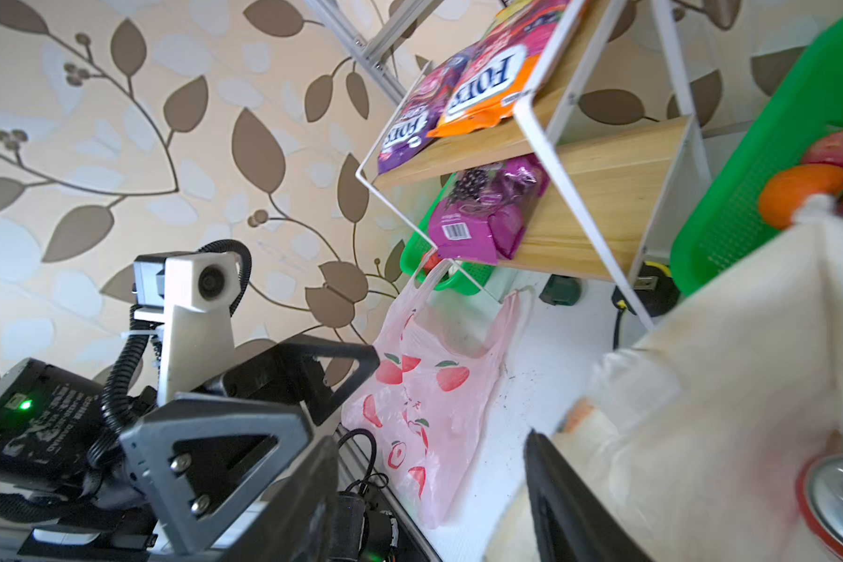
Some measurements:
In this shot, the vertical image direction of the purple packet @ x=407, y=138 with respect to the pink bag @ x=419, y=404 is up.
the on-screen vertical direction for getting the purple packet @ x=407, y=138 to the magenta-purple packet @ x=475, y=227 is down
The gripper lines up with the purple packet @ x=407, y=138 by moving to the left.
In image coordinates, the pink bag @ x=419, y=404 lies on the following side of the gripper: left.
